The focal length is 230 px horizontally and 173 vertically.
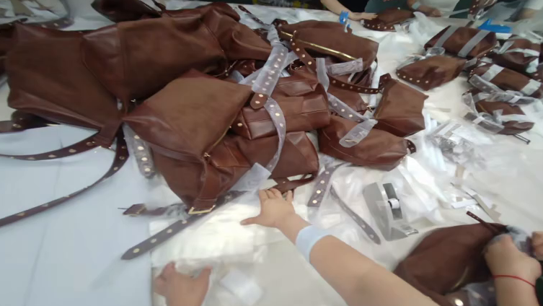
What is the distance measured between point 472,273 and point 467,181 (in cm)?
46.8

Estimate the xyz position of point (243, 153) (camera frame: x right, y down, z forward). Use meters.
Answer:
(-0.071, 0.003, 0.671)

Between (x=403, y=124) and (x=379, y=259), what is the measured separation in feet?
1.91

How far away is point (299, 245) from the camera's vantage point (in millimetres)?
406

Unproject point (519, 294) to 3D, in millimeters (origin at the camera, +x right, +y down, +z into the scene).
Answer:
(399, 308, 295)

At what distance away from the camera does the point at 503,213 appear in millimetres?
661

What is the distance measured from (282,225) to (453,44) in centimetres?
158.1

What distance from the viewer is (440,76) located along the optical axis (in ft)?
3.12

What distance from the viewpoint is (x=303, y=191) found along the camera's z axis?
2.244ft

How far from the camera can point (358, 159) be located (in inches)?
27.10

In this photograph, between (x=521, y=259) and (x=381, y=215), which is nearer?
(x=521, y=259)

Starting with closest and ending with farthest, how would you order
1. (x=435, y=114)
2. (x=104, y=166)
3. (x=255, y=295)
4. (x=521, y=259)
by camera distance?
(x=521, y=259) → (x=255, y=295) → (x=104, y=166) → (x=435, y=114)

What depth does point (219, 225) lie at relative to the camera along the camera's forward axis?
60.9 centimetres

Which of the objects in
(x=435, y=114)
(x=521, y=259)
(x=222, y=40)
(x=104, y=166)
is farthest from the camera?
(x=435, y=114)

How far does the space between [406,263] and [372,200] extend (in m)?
0.23

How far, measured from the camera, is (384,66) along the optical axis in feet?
4.02

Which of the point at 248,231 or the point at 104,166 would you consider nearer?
the point at 248,231

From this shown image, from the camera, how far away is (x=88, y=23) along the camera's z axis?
1.20 m

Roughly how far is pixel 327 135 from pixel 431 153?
0.45 m

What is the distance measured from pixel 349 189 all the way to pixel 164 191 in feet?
1.77

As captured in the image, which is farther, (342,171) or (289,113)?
(342,171)

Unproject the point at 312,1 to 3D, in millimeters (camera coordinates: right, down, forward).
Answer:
(403, -1905, 2135)

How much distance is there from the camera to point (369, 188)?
25.98 inches
